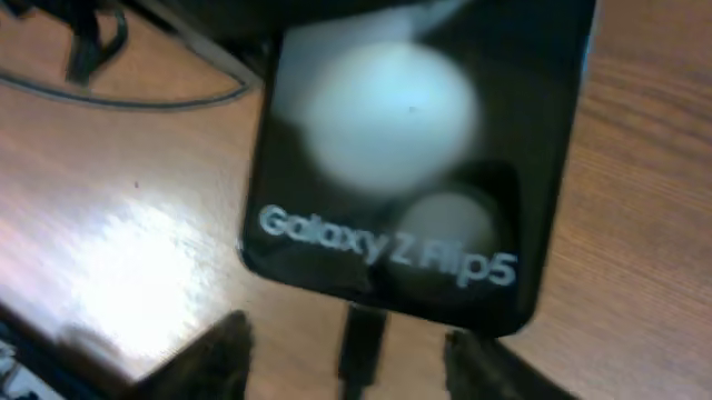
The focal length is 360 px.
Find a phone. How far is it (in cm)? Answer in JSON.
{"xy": [412, 148], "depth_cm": 8.0}
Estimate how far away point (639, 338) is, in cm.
19.9
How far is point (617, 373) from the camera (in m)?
0.200
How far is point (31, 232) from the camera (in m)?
0.320
